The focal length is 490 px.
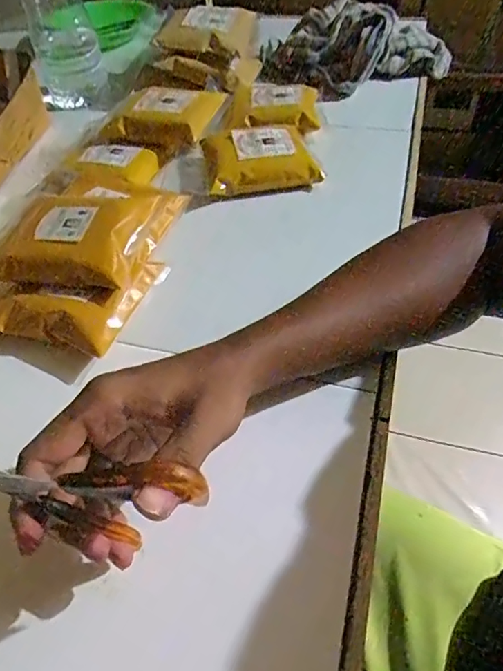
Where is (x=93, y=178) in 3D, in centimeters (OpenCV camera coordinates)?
(-16.8, -16.7, 51.2)

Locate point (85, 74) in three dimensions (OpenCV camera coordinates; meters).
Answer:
(-0.232, -0.365, 0.673)

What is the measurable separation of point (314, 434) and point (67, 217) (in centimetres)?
30.0

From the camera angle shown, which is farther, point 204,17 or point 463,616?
point 204,17

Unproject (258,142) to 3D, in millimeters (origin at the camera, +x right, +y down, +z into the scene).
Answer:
(7, -210, 529)

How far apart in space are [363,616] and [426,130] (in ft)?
2.272

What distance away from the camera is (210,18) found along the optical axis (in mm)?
660

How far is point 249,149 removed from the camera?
0.524 metres

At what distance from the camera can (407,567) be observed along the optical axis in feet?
1.456

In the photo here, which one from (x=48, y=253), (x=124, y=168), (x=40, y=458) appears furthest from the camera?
(x=124, y=168)

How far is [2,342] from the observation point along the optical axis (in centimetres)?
38.2

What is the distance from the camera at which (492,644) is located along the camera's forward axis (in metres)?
0.396

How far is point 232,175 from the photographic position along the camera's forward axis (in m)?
0.500

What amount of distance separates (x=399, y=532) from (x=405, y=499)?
0.041 meters

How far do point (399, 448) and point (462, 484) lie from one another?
146 millimetres

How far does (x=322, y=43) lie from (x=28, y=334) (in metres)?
0.561

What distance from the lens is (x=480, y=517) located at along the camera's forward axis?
41.32 inches

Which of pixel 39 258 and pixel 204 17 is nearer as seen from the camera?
pixel 39 258

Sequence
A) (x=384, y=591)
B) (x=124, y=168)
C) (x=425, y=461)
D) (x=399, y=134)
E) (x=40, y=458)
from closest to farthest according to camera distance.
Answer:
(x=40, y=458), (x=384, y=591), (x=124, y=168), (x=399, y=134), (x=425, y=461)

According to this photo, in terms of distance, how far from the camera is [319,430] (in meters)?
0.478

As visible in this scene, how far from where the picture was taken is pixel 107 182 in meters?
0.506

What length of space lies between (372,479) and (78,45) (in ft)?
2.171

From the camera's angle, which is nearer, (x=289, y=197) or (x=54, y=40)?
(x=289, y=197)
